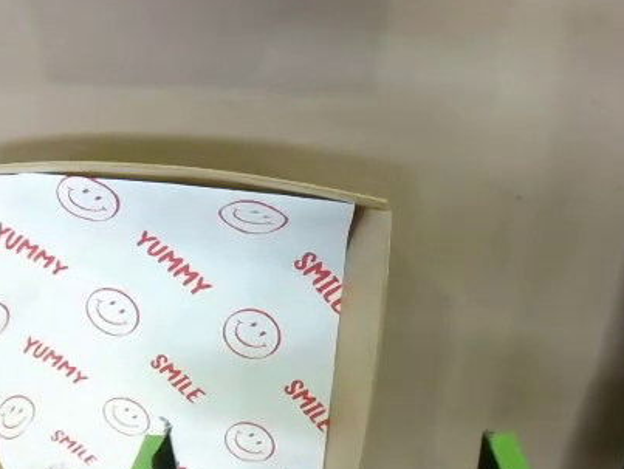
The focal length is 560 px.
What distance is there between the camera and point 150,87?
149 mm

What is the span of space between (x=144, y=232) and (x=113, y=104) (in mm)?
39

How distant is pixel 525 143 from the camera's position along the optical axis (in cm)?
14.3

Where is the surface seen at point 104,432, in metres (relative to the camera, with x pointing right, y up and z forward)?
(-0.078, -0.072, 0.190)

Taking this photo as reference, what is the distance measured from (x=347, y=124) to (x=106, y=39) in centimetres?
7.2

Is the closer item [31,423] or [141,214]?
[141,214]

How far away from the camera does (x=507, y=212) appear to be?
149mm

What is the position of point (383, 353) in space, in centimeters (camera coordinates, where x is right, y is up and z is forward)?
(2.2, -3.6, 16.8)

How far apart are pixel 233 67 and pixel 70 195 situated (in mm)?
55

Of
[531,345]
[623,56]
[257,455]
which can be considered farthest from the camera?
[257,455]

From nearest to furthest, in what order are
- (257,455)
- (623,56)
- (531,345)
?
1. (623,56)
2. (531,345)
3. (257,455)

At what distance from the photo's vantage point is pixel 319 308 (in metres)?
0.165

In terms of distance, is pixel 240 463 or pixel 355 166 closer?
pixel 355 166

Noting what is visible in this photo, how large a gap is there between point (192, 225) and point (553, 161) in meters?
0.100

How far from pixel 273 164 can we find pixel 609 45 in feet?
0.322

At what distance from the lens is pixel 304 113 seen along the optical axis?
14.7 centimetres

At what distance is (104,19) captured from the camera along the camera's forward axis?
0.472ft

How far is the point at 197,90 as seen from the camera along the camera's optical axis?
14.8cm

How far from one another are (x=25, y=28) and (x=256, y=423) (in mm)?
148

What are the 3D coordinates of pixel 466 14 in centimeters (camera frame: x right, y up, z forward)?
(3.9, 5.7, 13.4)

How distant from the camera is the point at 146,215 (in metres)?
0.146

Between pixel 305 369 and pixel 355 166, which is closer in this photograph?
pixel 355 166

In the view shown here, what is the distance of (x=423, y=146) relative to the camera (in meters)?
0.147
